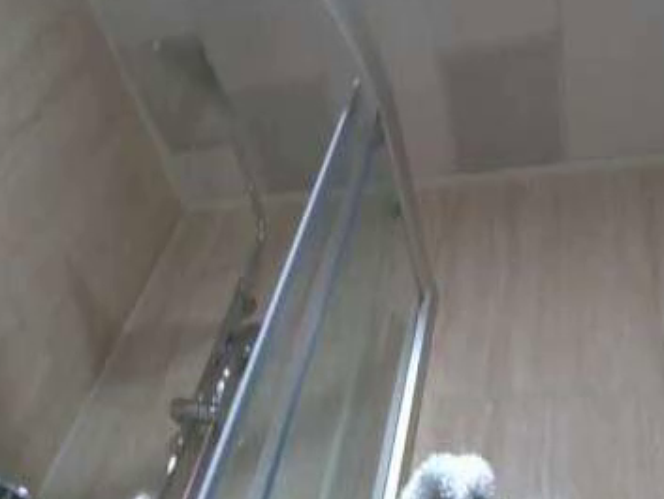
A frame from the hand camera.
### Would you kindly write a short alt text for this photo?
A view looking up at a glass shower screen with a metal frame, beside beige walls and chrome shower fittings.

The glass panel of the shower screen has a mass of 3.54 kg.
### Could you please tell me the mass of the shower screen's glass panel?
The glass panel has a mass of 3.54 kg.

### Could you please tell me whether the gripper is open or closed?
No gripper can be clearly made out in the photo, so I can't tell whether it is open or closed.

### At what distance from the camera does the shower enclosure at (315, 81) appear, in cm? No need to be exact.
approx. 163 cm

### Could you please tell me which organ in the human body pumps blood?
The heart

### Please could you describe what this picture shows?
The picture shows a glass shower enclosure with a shiny metal frame, chrome fittings on a beige wall, a pale ceiling above and a fluffy white object at the bottom edge.

